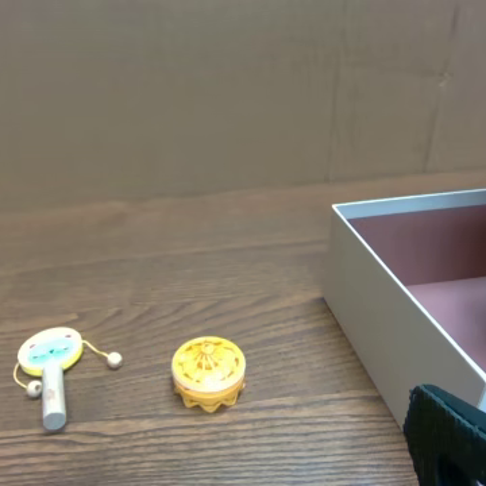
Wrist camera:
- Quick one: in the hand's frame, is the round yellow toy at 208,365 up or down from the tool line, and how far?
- It's 13.7 centimetres down in the gripper's frame.
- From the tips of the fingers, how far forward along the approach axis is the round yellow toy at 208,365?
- 16.6 centimetres in the pointing direction.
